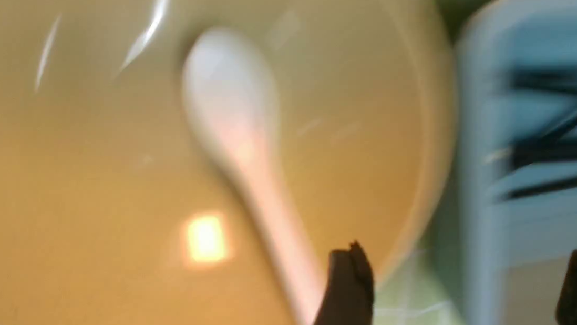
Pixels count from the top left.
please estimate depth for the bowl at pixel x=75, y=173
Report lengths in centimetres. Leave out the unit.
22.9
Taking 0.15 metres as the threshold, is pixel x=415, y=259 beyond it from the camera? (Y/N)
Y
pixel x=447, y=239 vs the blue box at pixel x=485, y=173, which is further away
pixel x=447, y=239
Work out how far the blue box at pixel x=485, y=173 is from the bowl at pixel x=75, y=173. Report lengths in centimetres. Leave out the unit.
19.3
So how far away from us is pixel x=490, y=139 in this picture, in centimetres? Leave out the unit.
22.0
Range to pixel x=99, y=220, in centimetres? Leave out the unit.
23.0
